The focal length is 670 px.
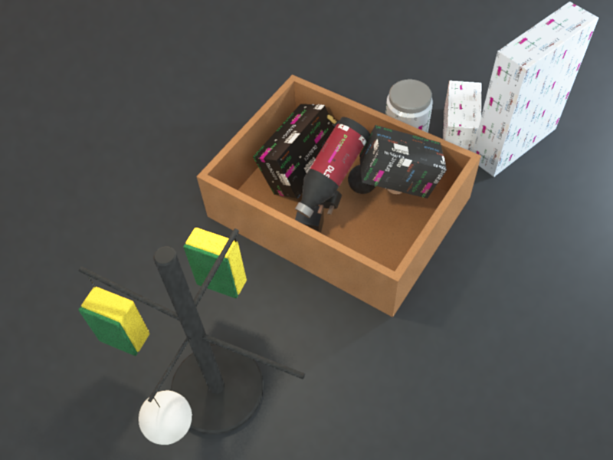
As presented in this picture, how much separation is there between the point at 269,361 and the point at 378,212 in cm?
47.2

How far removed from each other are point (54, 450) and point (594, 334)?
88.0cm

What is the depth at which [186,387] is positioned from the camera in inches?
41.86

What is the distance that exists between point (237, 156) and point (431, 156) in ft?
1.16

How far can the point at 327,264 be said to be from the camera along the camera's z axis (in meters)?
1.13

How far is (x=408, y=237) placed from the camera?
1222 mm

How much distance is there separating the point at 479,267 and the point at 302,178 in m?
0.36

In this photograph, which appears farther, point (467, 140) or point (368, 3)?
point (368, 3)

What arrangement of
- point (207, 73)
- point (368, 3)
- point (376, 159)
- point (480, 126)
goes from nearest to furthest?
point (376, 159)
point (480, 126)
point (207, 73)
point (368, 3)

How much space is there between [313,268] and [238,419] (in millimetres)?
291

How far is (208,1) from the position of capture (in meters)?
1.64

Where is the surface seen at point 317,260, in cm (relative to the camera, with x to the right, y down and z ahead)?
(1.9, 5.2, 114.0)

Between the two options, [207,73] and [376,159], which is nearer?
[376,159]

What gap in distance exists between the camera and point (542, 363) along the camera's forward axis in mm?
1078

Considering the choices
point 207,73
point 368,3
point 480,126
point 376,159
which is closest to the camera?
point 376,159

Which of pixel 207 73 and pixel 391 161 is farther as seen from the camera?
pixel 207 73

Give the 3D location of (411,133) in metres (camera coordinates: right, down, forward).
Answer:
(0.190, -0.176, 1.214)

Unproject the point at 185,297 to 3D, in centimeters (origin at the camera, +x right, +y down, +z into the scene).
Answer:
(-14.5, 8.1, 80.5)

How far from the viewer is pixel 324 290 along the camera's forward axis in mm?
1170

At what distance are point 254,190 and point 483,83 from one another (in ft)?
1.83

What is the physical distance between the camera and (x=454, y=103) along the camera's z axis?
4.280 ft

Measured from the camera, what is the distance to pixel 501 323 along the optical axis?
3.678 feet

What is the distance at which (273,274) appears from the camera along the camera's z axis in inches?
46.91
